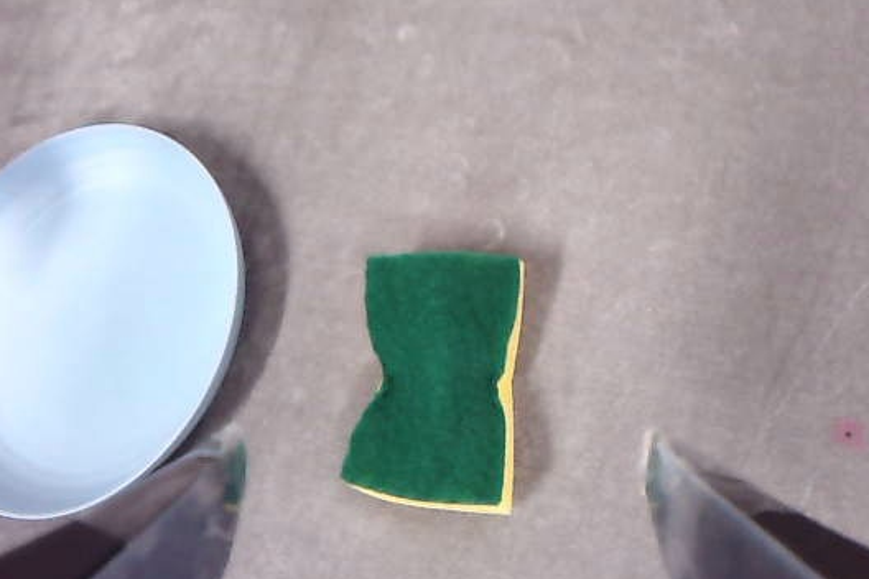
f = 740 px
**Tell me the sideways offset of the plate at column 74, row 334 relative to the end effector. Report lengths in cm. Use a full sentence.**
To line the gripper up with the plate at column 74, row 334, it needs to move 19.5 cm left.

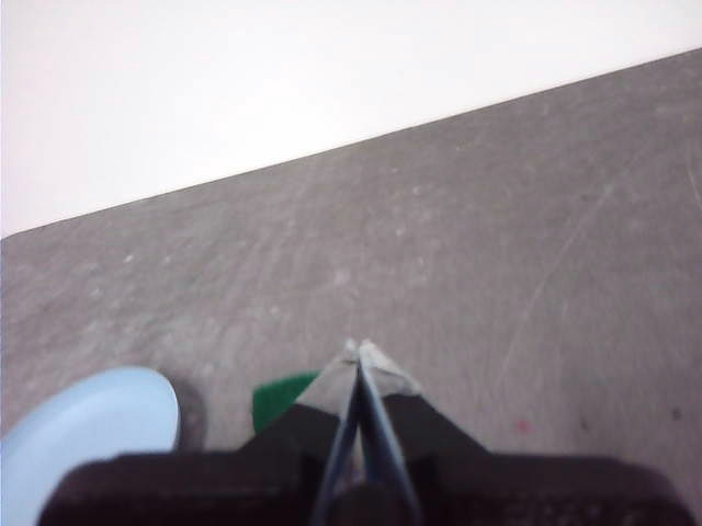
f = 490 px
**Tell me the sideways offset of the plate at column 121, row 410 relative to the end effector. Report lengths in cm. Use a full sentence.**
To line the gripper up with the plate at column 121, row 410, it needs to move 21.9 cm left.

